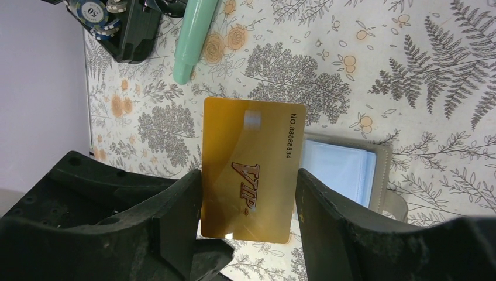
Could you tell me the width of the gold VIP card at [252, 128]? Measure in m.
0.051 metres.
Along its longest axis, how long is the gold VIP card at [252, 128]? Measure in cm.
7.9 centimetres.
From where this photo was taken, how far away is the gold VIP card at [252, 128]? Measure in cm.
13.0 centimetres.
